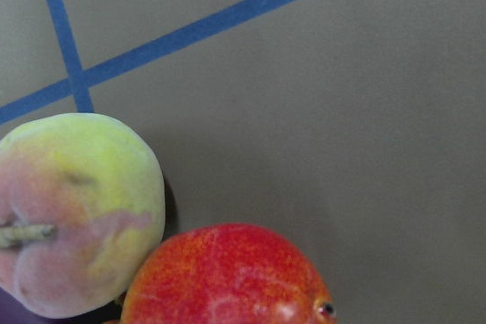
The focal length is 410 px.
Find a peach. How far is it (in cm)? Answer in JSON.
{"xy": [70, 208], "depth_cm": 14.8}
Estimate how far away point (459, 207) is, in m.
0.17
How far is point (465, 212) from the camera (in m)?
0.16
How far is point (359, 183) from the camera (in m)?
0.18
